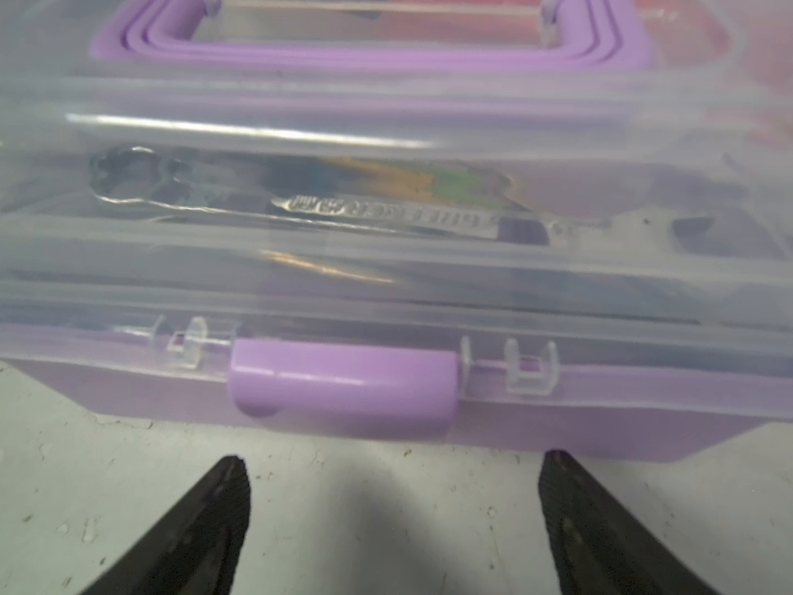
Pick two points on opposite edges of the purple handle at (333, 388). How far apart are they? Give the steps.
Physical span ≈ 5.1 cm
Endpoints: (228, 382), (458, 397)
Apparent span = √((458 - 228)² + (397 - 382)²) = 230 px
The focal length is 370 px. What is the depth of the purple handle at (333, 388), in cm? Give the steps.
Distance from the camera = focal length × physical span / apparent span = 370 × 5.1 / 230 = 8.2 cm
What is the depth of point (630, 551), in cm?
6.3
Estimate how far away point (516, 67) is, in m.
0.081
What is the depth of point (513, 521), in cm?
13.2
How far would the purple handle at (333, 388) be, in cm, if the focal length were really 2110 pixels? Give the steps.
Distance from the camera = focal length × physical span / apparent span = 2110 × 5.1 / 230 = 46.8 cm
